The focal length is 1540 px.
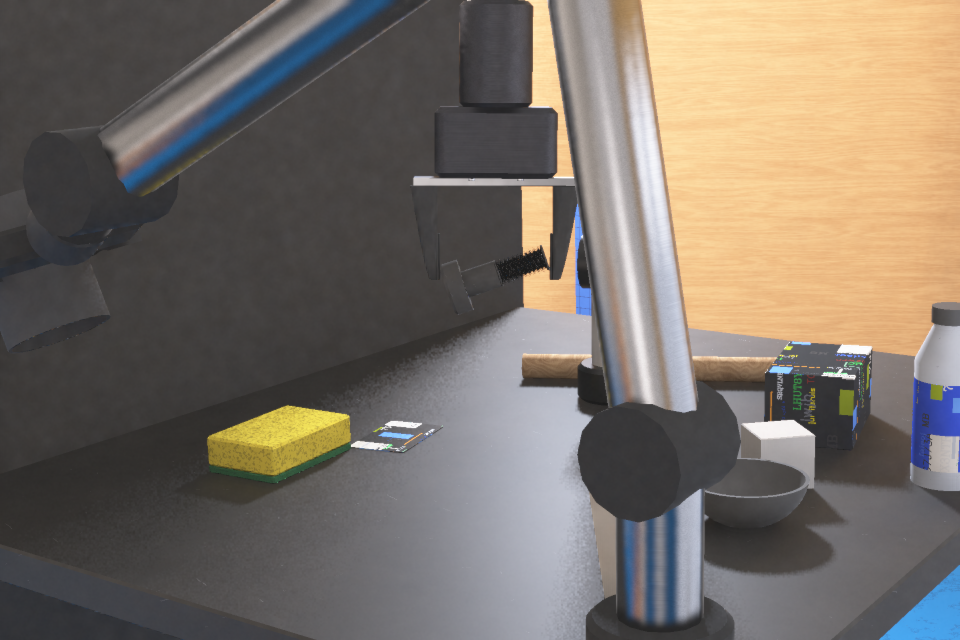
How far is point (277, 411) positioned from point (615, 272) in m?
0.59

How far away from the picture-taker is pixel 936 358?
1.20 meters

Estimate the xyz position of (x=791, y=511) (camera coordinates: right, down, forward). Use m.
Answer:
(0.229, 0.141, 1.133)

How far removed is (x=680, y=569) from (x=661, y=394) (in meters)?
0.10

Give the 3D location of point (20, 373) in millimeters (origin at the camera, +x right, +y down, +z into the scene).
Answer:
(-393, 46, 1317)

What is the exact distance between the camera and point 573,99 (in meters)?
0.84

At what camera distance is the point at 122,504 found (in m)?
1.23

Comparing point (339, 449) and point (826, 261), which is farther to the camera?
point (826, 261)

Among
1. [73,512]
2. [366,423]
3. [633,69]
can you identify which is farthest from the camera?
[366,423]

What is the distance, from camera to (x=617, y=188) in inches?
33.06

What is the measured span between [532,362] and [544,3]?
2.39 metres

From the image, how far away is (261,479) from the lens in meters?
1.27

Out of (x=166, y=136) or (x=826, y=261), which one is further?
(x=826, y=261)

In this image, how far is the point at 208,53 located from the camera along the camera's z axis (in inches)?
36.55

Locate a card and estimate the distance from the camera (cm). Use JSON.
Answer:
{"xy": [396, 436], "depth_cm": 138.9}

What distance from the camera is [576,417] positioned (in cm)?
143.8

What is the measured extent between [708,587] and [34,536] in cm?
50.5

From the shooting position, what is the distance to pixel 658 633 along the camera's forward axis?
878 millimetres

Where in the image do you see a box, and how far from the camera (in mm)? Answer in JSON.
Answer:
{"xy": [821, 391], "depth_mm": 1317}
